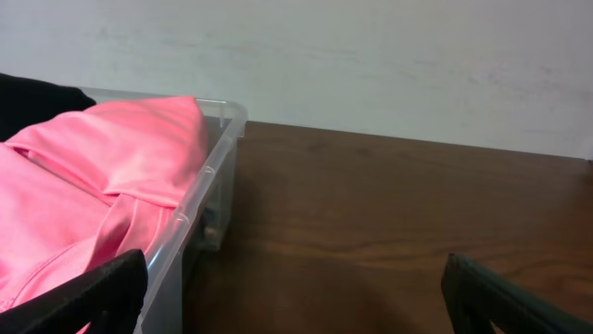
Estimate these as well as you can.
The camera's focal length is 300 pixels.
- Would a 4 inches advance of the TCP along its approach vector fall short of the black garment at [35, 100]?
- Yes.
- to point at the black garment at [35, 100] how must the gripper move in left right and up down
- Left by 8.2 inches, up by 0.8 inches.
